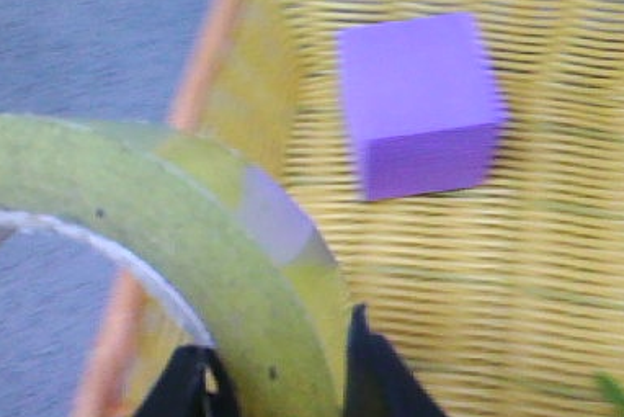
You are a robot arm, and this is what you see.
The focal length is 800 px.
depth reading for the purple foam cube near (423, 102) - 342 millimeters
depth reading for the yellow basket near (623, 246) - 374 millimeters
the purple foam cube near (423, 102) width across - 66 millimeters
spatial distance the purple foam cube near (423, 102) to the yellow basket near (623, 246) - 121 millimeters
